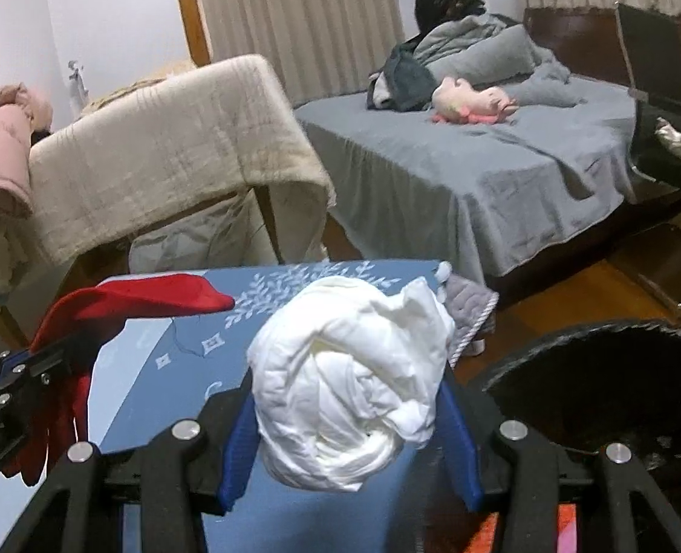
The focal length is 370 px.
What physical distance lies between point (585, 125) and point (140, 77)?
8.553 ft

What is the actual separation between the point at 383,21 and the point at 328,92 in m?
0.74

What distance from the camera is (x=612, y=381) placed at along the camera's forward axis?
271 mm

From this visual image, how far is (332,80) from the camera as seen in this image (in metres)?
2.46

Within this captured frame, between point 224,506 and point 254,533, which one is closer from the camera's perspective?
point 224,506

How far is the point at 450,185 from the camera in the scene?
0.78m

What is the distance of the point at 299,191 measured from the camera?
74.6cm

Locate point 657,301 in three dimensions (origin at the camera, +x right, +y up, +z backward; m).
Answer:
(1.014, -0.086, -0.867)

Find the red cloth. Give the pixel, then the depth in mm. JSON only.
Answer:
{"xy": [136, 297], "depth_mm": 149}

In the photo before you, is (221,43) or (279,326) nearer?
(279,326)

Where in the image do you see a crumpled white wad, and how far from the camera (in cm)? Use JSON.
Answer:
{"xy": [349, 388], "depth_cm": 9.9}

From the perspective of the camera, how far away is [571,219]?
0.91m

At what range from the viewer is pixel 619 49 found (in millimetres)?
1542

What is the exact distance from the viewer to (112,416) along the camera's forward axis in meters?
0.32

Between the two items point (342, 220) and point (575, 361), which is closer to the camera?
point (575, 361)

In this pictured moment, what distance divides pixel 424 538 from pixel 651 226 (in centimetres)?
160.7

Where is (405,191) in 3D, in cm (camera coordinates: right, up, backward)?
(17.7, 23.3, -98.5)

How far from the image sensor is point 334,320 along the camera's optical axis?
105mm

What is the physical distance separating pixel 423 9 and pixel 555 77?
162.4 cm
